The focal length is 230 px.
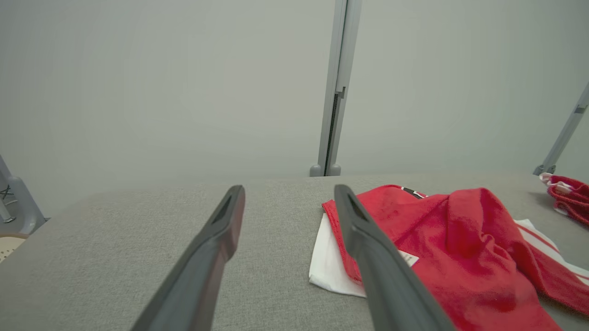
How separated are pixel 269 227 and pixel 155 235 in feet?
0.500

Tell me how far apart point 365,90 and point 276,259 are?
2.066 ft

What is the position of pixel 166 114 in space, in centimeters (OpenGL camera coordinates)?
(-37.5, 17.6, -64.3)

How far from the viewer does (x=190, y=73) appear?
1.983ft

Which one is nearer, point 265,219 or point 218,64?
point 265,219

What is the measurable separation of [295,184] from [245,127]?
345 millimetres

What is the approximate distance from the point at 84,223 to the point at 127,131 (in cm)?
42.0

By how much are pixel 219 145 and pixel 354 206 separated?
0.688 meters

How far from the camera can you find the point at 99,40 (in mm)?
529

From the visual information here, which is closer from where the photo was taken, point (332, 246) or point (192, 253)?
point (192, 253)

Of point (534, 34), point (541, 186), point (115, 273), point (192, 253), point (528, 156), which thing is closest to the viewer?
point (192, 253)

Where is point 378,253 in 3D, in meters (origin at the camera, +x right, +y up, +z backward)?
(0.026, -0.025, -0.070)

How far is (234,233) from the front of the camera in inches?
3.27

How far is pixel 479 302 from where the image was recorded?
0.190m

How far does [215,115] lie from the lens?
66.9cm

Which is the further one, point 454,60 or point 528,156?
point 528,156

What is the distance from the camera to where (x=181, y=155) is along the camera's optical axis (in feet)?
2.328

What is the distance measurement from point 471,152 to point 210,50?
101.8 cm

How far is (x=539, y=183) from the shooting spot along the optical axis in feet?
1.657

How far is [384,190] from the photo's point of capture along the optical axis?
33.3 centimetres

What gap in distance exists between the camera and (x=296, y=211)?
35.0 centimetres

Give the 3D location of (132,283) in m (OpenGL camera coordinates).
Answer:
(-0.172, -0.115, -0.229)

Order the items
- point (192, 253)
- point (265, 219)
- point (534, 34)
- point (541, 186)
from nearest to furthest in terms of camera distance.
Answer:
point (192, 253) → point (265, 219) → point (541, 186) → point (534, 34)
